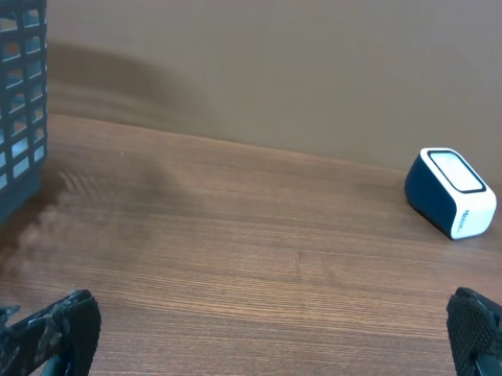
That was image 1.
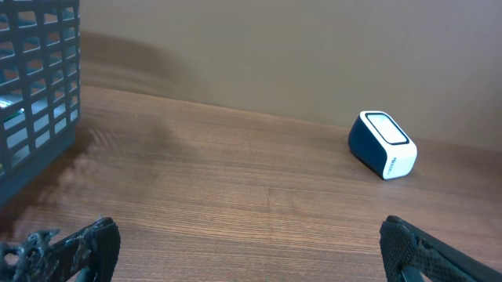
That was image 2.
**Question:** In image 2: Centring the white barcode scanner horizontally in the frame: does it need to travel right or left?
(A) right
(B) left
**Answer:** (B) left

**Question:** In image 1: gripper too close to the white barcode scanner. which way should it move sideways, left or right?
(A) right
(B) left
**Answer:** (B) left

